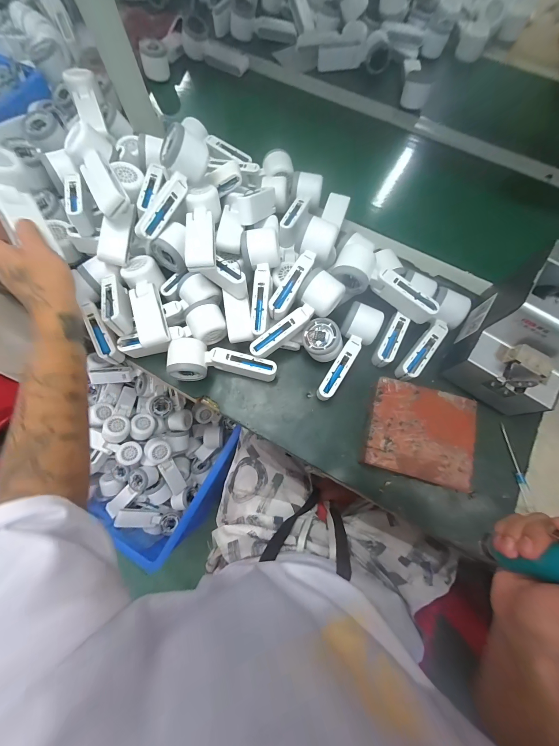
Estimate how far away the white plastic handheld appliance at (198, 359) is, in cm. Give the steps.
Edge pixels: (166, 363), (276, 364)
Real size parallel to the image plane ≈ 17.3 cm
Apparent size = √((276 - 166)² + (364 - 363)²) = 110 px
Focal length ≈ 280 px
Distance from the camera = focal length × real size / apparent size = 280 × 17.3 / 110 = 44.0 cm
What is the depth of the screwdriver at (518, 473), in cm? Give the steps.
Edge pixels: (503, 424), (528, 512)
Real size parallel to the image plane ≈ 13.9 cm
Apparent size = √((528 - 503)² + (512 - 424)²) = 91 px
Distance from the camera = focal length × real size / apparent size = 280 × 13.9 / 91 = 42.8 cm
